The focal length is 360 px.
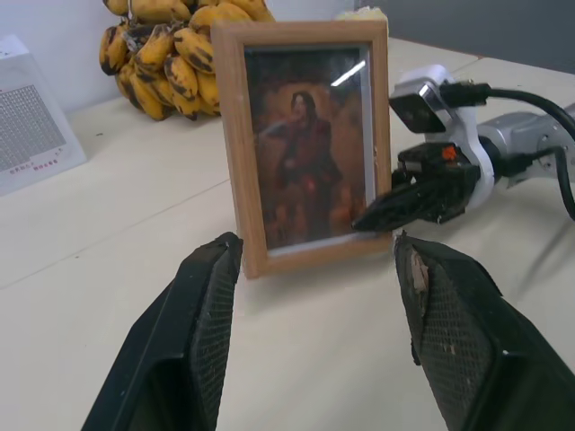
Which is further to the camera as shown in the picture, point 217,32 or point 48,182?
point 48,182

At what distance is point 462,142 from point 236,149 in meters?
0.165

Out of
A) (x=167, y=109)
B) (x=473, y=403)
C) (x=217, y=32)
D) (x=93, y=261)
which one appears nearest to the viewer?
(x=473, y=403)

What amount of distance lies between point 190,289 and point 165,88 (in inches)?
20.47

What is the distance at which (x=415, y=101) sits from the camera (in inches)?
9.88

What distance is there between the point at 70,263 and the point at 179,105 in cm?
27.8

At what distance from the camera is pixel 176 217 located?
36.4cm

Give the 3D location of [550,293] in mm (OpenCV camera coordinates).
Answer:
(195, 57, 262)

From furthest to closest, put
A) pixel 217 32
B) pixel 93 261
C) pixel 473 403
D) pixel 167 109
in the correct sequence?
pixel 167 109 → pixel 93 261 → pixel 217 32 → pixel 473 403

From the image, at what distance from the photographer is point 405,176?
0.964ft

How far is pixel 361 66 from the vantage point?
9.60 inches

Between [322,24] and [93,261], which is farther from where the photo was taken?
[93,261]

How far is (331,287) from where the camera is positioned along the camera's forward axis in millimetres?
278

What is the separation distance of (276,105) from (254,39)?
0.042 meters

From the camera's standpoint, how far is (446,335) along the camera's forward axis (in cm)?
7.2

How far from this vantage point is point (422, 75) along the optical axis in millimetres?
249

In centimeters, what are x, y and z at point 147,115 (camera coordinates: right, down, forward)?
(-21.5, -15.6, 54.7)

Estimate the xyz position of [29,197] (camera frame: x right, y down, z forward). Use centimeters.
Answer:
(-30.8, -2.3, 42.0)

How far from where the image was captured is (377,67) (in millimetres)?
244

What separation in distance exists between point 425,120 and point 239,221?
0.509 ft

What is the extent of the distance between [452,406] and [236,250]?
0.201 ft

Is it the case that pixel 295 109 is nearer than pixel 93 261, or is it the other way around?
pixel 295 109

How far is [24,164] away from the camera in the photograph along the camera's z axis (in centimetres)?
43.4
